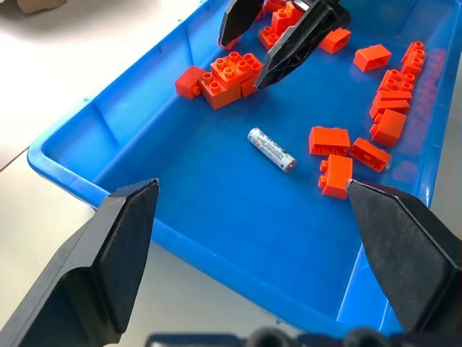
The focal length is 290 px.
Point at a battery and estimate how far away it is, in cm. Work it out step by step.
Position in the image: (268, 147)
Endpoints: (249, 131), (292, 168)
Size in the image = √((292 − 249)² + (168 − 131)²) = 57 px
True size ≈ 4.5 cm
Depth = focal length × true size / size in the image = 290 × 4.5 / 57 = 22.9 cm
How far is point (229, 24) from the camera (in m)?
0.260
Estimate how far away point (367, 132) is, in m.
0.242
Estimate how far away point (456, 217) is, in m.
0.202
